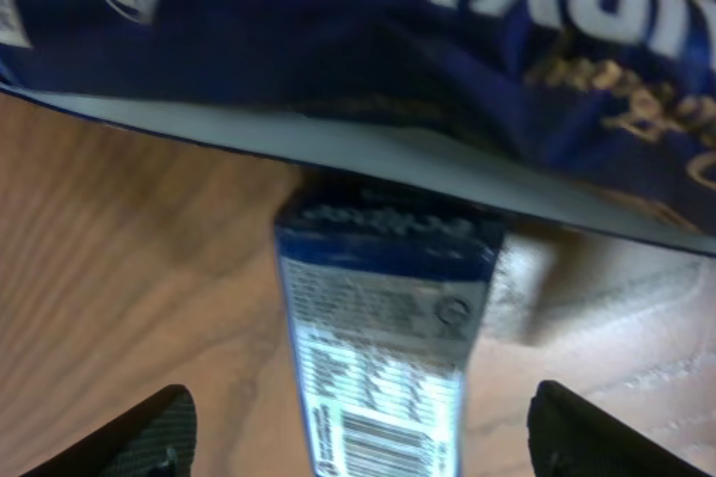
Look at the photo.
If the blue wrapper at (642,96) is struck on the side facing away from the blue packet at (386,251), which way does it get knocked from the camera's view, left or right?
left
Which of the blue packet at (386,251) or the blue wrapper would a ball rolled straight from the camera at constant speed take longer to hit, if aimed at each in turn?
the blue packet
Would the NumPy slice img[:, img.shape[1] // 2:] include the blue wrapper?
yes
Moving the blue wrapper and the blue packet at (386,251) only sideways so that one eclipses the other as seen from the camera, which does the eclipsing, the blue wrapper or the blue packet at (386,251)?
the blue wrapper
